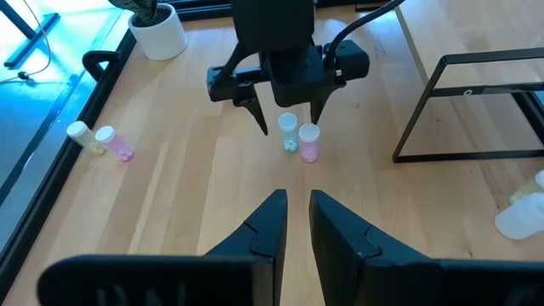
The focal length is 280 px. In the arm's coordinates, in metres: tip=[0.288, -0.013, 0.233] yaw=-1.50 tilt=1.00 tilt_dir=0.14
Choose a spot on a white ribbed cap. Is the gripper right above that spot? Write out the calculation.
White ribbed cap: at (104, 135)
Spot straight below the gripper: (307, 304)
Error right in the picture ≈ -0.280 m
Error up in the picture ≈ 0.213 m
Picture right, in the arm's axes = (cos(yaw), sin(yaw)) = (cos(-1.50), sin(-1.50)) = (0.071, -0.997)
Picture up, in the arm's axes = (-sin(yaw), cos(yaw)) = (0.997, 0.071)
Move = error right · picture right + error up · picture up = -0.280 · (0.071, -0.997) + 0.213 · (0.997, 0.071) = (0.192, 0.294) m
Goal = tip + move = (0.288, -0.013) + (0.192, 0.294) = (0.480, 0.281) m
Length of the move = √(0.192² + 0.294²) = 0.351 m
Lined up (within 0.02 m)? 0.351 ≥ 0.02, so no
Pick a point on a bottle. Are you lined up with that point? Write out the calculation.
Bottle: at (78, 131)
Spot straight below the gripper: (307, 304)
Error right in the picture ≈ -0.329 m
Error up in the picture ≈ 0.227 m
Picture right, in the arm's axes = (cos(yaw), sin(yaw)) = (cos(-1.50), sin(-1.50)) = (0.071, -0.997)
Picture up, in the arm's axes = (-sin(yaw), cos(yaw)) = (0.997, 0.071)
Move = error right · picture right + error up · picture up = -0.329 · (0.071, -0.997) + 0.227 · (0.997, 0.071) = (0.203, 0.344) m
Goal = tip + move = (0.288, -0.013) + (0.203, 0.344) = (0.491, 0.331) m
Length of the move = √(0.203² + 0.344²) = 0.399 m
Lined up (within 0.02 m)? 0.399 ≥ 0.02, so no
